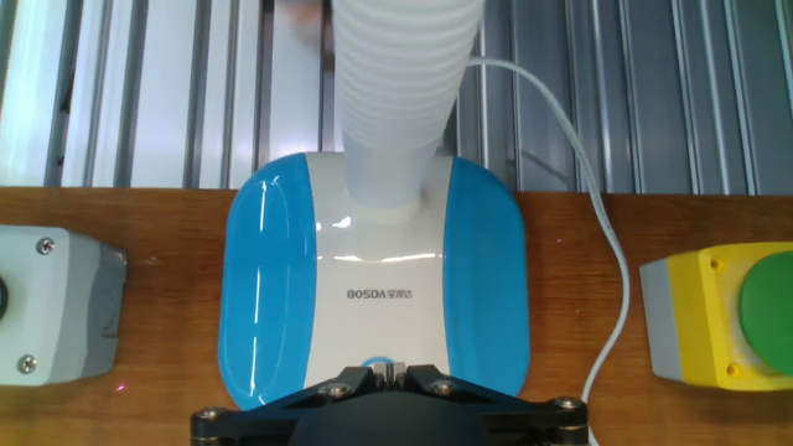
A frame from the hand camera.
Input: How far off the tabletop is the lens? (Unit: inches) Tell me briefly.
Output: The camera is at 13.2 inches.
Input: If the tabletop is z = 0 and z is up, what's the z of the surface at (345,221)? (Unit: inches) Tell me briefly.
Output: Its height is 1.4 inches.
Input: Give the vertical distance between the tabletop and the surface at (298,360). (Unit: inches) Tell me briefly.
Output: It's 1.2 inches up.
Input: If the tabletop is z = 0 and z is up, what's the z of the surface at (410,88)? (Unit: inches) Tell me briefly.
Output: Its height is 7.6 inches.
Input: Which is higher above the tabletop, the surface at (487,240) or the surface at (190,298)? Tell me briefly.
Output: It's the surface at (487,240).
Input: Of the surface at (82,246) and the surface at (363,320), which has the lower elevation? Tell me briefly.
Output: The surface at (363,320) is lower.
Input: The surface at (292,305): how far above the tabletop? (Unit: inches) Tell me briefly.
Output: Its height is 1.3 inches.
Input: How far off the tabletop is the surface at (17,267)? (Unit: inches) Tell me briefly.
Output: It's 2.9 inches up.
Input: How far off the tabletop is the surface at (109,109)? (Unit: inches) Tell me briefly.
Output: Its height is 0.0 inches.
